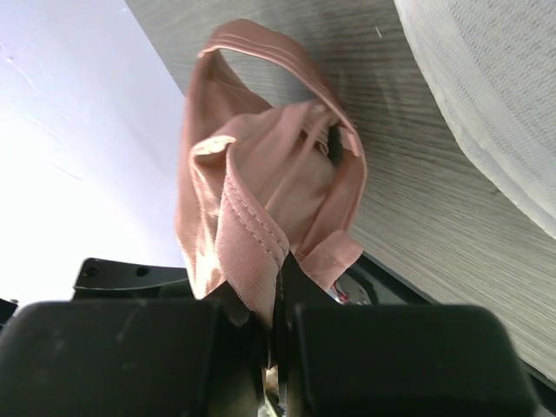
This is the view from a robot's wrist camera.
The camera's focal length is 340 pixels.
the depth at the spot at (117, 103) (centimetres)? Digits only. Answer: 51.5
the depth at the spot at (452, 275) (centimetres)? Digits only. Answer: 18.4
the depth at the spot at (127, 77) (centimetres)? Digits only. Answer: 50.6
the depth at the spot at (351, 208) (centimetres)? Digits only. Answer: 14.9
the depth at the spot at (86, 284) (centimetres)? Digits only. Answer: 20.8
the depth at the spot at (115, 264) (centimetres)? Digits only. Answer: 21.7
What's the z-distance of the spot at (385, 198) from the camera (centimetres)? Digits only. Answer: 19.3
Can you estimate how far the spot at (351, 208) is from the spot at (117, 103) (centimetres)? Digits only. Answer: 48.6
